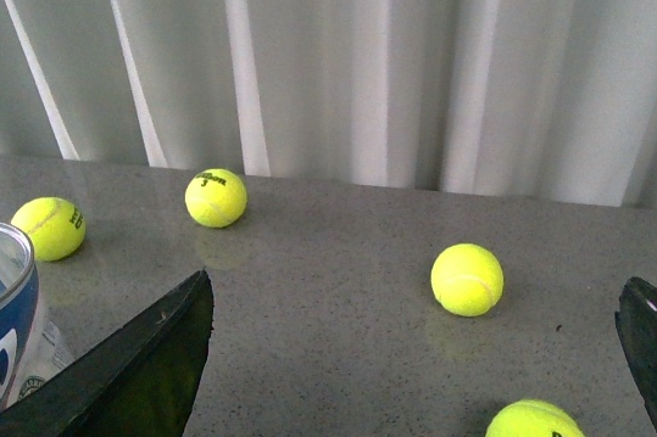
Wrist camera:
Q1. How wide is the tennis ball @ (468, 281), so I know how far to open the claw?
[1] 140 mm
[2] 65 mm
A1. [2] 65 mm

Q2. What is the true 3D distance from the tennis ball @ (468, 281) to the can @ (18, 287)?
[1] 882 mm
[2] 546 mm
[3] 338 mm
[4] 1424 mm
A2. [3] 338 mm

